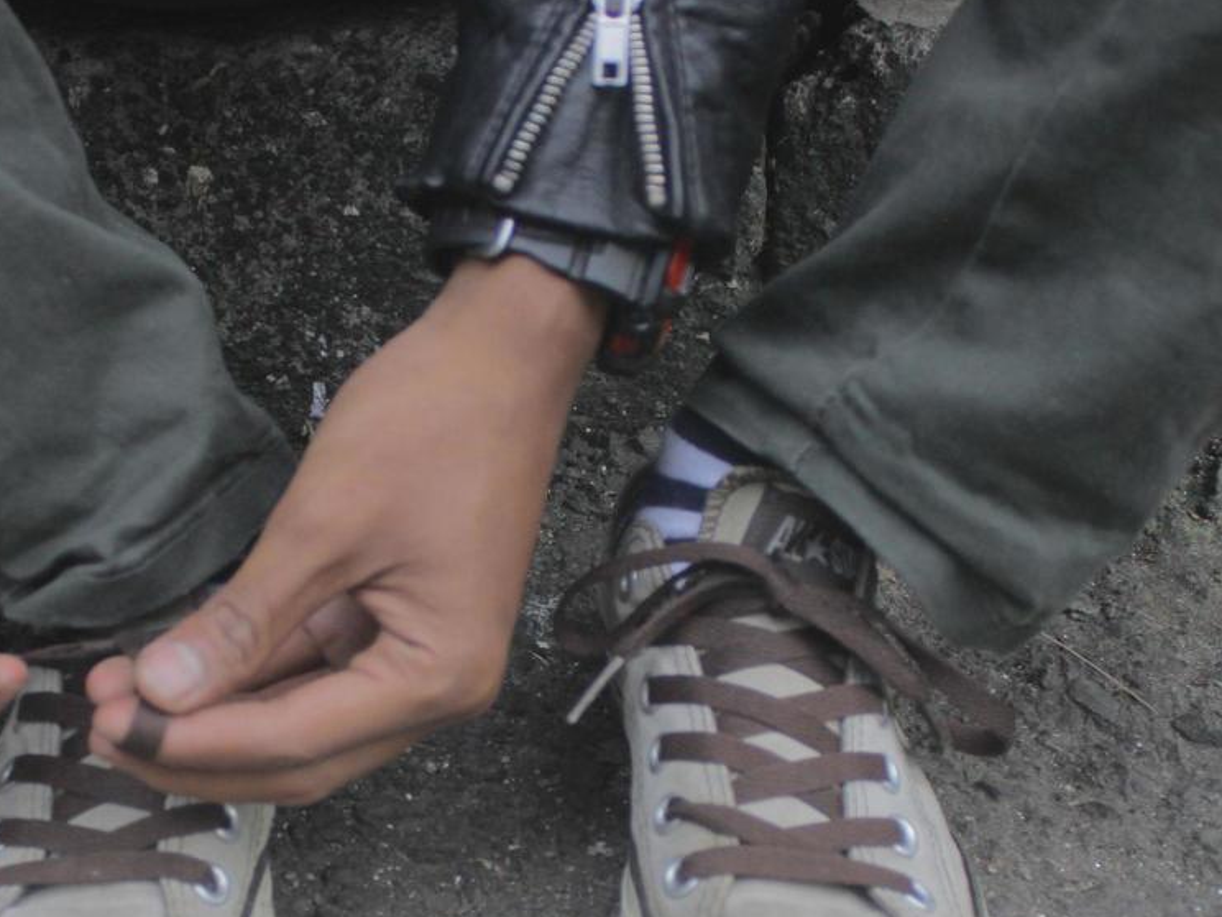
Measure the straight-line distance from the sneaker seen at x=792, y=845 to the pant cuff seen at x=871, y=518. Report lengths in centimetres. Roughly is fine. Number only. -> 10
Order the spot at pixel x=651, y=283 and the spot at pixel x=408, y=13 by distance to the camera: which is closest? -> spot at pixel x=651, y=283
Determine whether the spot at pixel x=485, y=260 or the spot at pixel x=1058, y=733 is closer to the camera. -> spot at pixel x=485, y=260
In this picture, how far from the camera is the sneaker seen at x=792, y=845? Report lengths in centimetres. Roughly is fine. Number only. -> 74
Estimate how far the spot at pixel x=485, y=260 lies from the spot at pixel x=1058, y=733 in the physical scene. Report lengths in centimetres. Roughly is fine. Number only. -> 28
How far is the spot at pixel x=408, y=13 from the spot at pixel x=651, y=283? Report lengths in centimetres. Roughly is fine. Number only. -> 27
